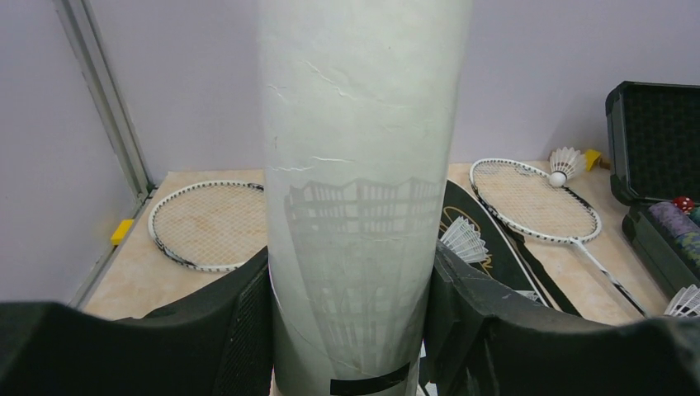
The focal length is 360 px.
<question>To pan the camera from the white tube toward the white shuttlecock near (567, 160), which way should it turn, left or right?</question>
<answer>right</answer>
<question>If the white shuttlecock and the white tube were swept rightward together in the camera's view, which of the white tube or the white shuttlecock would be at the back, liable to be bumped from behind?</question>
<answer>the white tube</answer>
